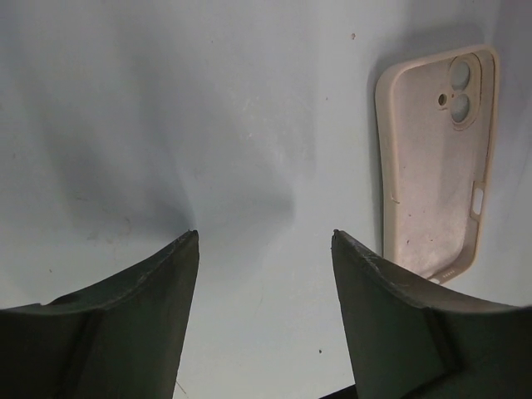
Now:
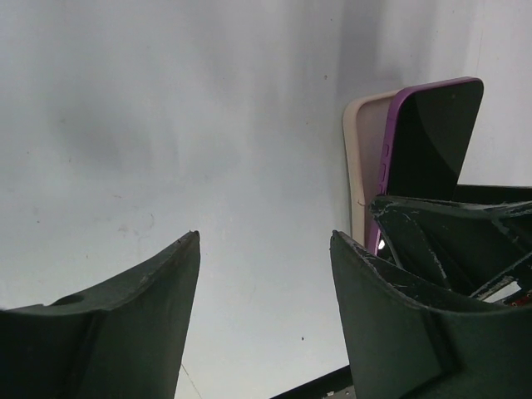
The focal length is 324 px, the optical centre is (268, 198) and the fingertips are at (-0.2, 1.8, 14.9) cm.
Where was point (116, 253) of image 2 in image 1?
[87, 266]
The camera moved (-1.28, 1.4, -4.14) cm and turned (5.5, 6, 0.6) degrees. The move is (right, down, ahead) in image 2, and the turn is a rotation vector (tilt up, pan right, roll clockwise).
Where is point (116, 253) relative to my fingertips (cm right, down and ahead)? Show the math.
Match in image 1: (87, 266)
Lens distortion: small
With the camera's turn undone = (87, 266) rotated by (-5.5, -6, -0.6) degrees = (35, 308)
Parallax in x = 35 - 116 = -81 px
Pixels from centre = 35 - 268 = -233 px
Depth = (focal length * move right - pixels from centre * move ahead) / parallax = (324 * (-1.28) - (-233) * (-4.14)) / (-81) = (-414.72 - 964.62) / (-81) = -1379.34 / (-81) = 17.0 cm
Right of the camera = (x - centre x) * depth / focal length = (116 - 268) * 17.0 / 324 = -8.0 cm
Down from the camera = (y - centre y) * depth / focal length = (253 - 198) * 17.0 / 324 = 2.9 cm
Offset = (right, down, depth) - fingertips = (-8.0, 2.9, 17.0) - (-0.2, 1.8, 14.9) = (-7.8, 1.1, 2.1) cm
Between the fingers? no
